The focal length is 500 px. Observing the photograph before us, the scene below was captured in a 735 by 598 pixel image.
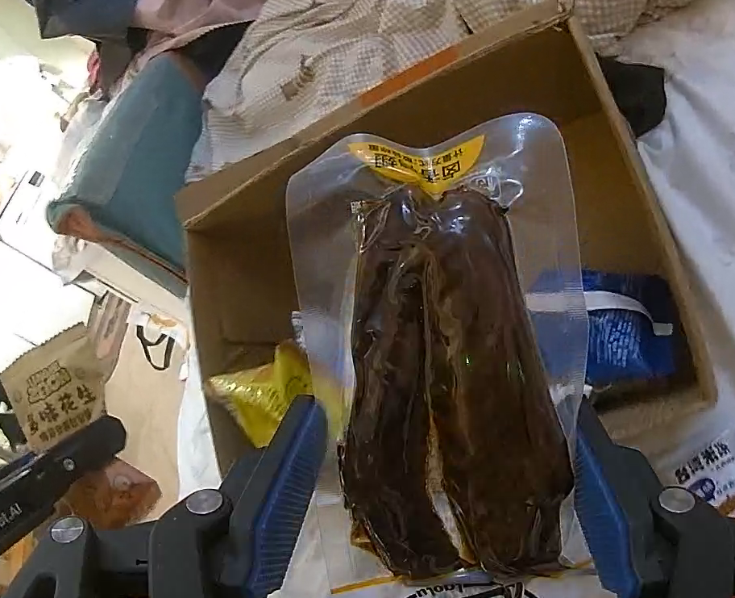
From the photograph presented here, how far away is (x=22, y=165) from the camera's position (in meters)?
2.455

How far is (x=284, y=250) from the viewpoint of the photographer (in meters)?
0.408

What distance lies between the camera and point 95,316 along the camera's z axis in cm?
264.8

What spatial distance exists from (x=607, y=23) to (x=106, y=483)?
18.78 inches

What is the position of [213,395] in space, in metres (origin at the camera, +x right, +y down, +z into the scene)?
(-0.101, 0.062, 0.309)

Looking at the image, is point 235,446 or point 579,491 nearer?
point 579,491

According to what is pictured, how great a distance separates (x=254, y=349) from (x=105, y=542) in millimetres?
285

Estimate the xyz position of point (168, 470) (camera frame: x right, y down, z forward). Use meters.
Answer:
(-0.631, 0.528, 1.394)

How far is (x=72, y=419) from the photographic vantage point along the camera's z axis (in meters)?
0.207

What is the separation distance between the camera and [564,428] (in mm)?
95

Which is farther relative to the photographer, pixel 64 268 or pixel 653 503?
pixel 64 268

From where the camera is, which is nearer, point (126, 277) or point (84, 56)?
point (126, 277)

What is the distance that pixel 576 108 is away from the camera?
10.45 inches

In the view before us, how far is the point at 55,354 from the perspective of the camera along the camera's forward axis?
0.213 meters

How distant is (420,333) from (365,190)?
0.037 meters

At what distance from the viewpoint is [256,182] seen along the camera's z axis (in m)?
0.296

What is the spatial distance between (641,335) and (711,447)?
0.069 metres

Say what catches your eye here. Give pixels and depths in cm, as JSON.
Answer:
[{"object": "peanut packet", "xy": [54, 388], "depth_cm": 20.7}, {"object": "box", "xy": [235, 267], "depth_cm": 36.3}]
